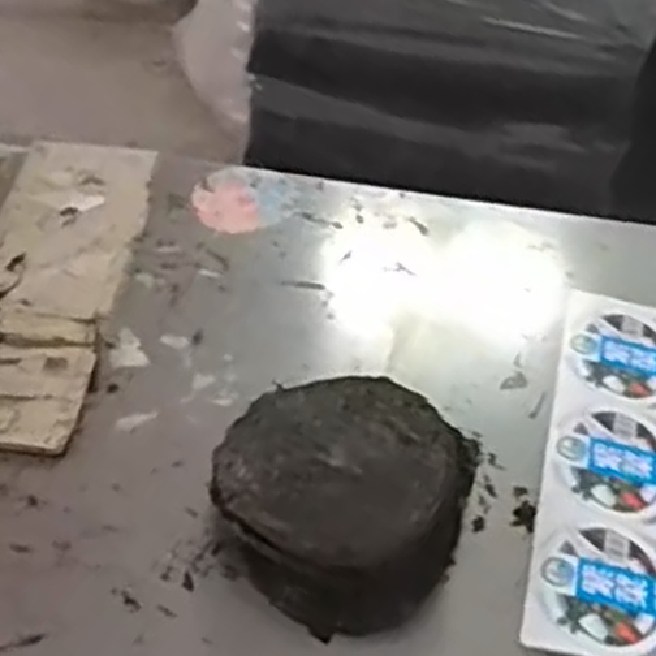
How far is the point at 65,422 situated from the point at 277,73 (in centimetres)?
101.1

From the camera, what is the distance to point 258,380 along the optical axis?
3.350 feet

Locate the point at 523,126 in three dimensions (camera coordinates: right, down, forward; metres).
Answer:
(0.345, -0.355, 1.800)

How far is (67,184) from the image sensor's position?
1.15m

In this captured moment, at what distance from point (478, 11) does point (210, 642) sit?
4.124 ft

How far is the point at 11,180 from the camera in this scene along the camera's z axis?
115.3cm

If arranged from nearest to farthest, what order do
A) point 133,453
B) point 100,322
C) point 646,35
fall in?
point 133,453
point 100,322
point 646,35

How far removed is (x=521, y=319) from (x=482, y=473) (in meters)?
0.21

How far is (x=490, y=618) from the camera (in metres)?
0.86

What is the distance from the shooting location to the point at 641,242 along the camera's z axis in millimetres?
1222

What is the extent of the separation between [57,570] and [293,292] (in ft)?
1.28

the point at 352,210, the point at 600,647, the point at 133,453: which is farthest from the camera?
the point at 352,210

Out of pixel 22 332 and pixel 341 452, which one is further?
pixel 22 332

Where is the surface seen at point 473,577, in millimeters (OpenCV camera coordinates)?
(127, 219, 893)

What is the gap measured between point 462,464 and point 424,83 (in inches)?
42.57

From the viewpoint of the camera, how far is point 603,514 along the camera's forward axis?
927 mm

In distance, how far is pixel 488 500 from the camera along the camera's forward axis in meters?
0.94

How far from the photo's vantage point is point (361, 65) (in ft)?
5.86

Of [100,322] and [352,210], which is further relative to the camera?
[352,210]

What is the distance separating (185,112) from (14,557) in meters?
1.67

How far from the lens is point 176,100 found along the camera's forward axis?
7.839ft

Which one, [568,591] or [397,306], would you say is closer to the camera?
[568,591]

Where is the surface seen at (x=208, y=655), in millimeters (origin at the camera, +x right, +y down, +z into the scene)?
(-97, 267, 819)
